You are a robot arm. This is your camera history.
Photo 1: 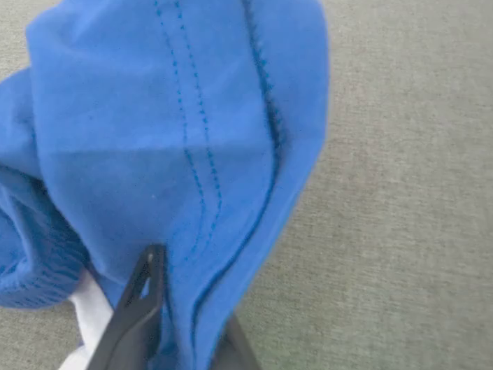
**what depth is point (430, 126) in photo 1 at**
0.193 meters

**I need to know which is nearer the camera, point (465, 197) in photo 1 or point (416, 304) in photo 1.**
point (416, 304) in photo 1

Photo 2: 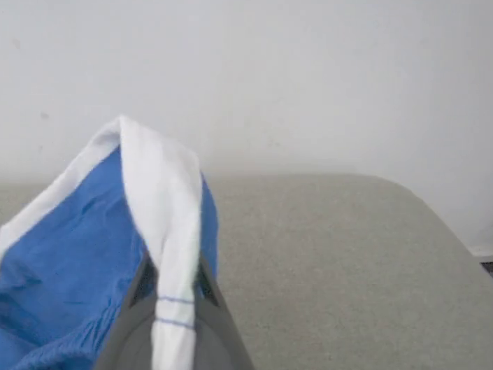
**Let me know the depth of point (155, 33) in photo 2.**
0.384 meters

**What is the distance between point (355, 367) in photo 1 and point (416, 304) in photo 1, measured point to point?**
0.034 meters

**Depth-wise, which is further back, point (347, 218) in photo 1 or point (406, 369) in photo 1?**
point (347, 218) in photo 1

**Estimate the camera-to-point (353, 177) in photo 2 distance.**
0.495 meters

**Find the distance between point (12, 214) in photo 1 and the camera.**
0.083 meters

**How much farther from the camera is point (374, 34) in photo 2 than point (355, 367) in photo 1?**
0.322 meters

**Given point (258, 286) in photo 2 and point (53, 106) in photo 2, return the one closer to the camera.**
point (258, 286) in photo 2

